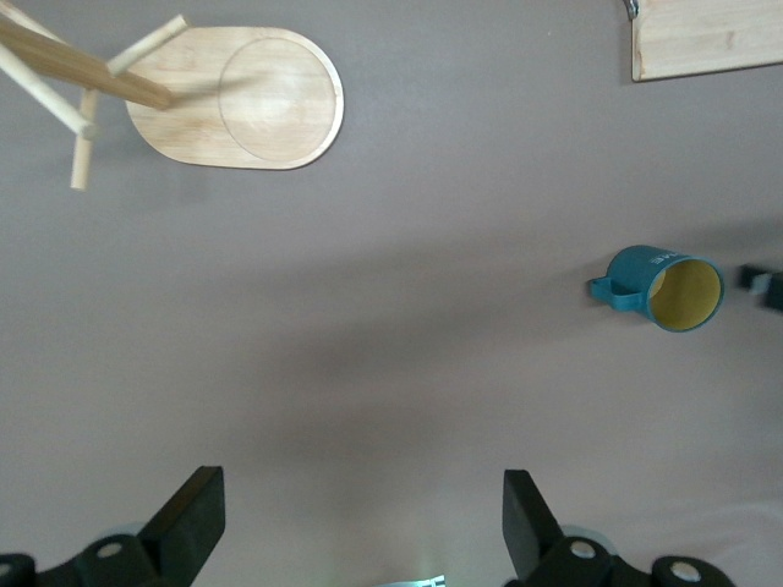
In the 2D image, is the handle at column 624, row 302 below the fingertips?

no

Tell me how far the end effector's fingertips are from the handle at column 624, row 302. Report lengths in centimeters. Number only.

42.7

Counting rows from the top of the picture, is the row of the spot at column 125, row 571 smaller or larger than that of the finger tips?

larger

